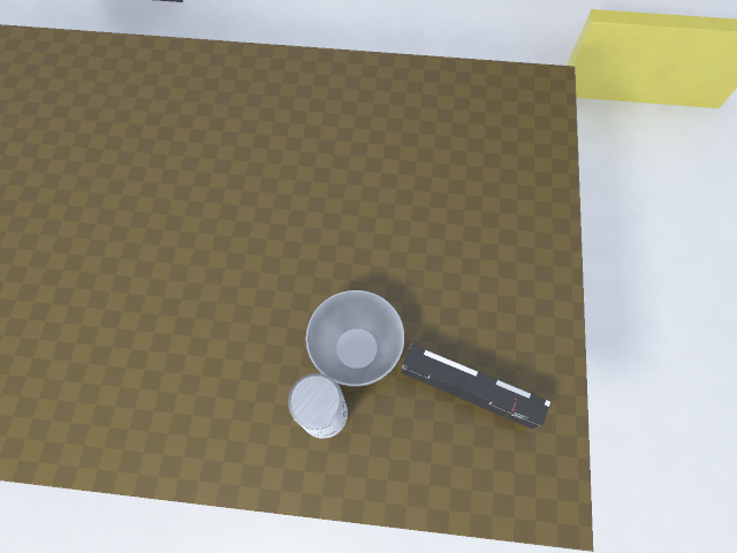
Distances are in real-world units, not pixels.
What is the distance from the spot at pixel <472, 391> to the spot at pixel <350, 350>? 7.3 inches.
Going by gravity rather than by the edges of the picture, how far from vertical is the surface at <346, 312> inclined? 35°.
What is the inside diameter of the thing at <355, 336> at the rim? 5.1 inches.
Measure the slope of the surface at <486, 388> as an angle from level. 0°.
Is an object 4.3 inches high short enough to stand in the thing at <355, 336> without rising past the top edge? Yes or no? No.
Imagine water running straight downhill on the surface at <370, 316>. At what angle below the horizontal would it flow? 53°.
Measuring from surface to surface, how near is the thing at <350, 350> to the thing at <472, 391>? 0.3 inches.
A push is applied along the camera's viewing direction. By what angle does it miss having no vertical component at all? 68°.
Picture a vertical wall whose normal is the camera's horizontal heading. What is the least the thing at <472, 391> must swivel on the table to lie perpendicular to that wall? 64°.
